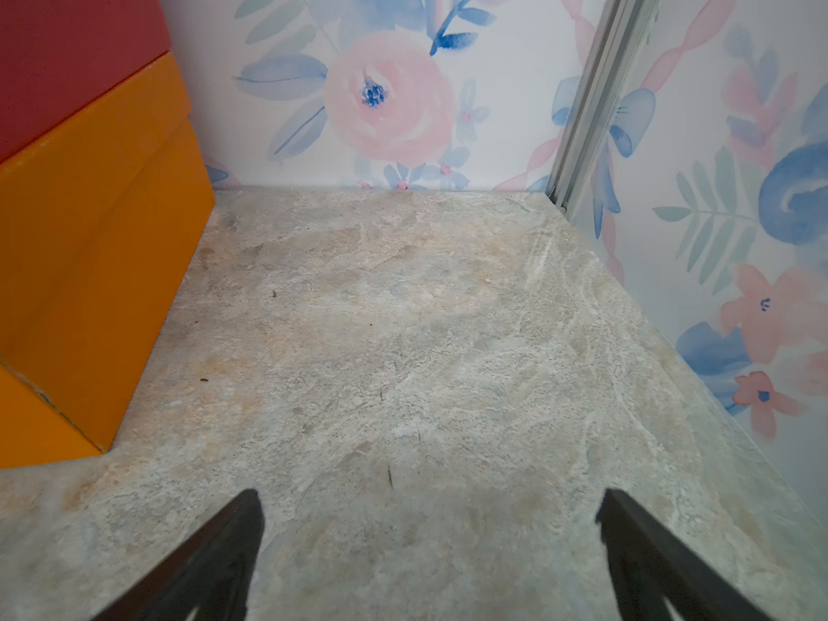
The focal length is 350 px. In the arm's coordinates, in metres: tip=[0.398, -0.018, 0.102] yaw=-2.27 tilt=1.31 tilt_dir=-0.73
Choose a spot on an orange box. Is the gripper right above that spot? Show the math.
Orange box: pixel (88, 214)
Where the gripper would land: (421, 595)
Offset right in the picture: about -0.178 m
Offset up in the picture: about 0.120 m
Picture right, in the arm's axes = (cos(yaw), sin(yaw)) = (cos(-2.27), sin(-2.27)) = (-0.644, -0.765)
Picture up, in the arm's axes = (-sin(yaw), cos(yaw)) = (0.765, -0.644)
Move = offset right * picture right + offset up * picture up = -0.178 * (-0.644, -0.765) + 0.120 * (0.765, -0.644) = (0.206, 0.059) m
Goal = tip + move = (0.398, -0.018) + (0.206, 0.059) = (0.604, 0.041) m
Distance to move = sqrt(0.206^2 + 0.059^2) = 0.214 m
Lined up (within 0.02 m)? 0.214 >= 0.02, so no
